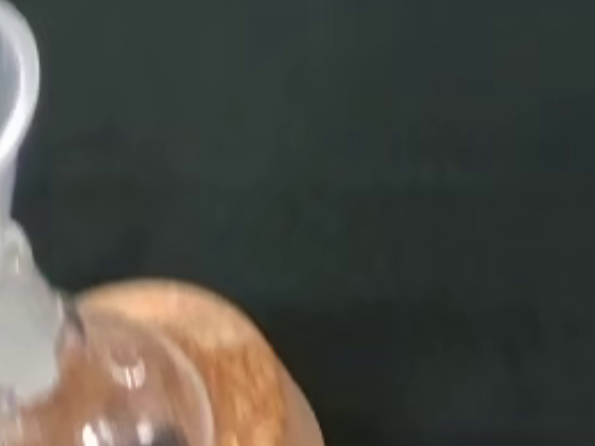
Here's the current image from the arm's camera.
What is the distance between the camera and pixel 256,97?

37.7 centimeters

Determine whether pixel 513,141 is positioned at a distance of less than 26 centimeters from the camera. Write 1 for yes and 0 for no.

0

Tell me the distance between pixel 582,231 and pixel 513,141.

3.2 centimeters

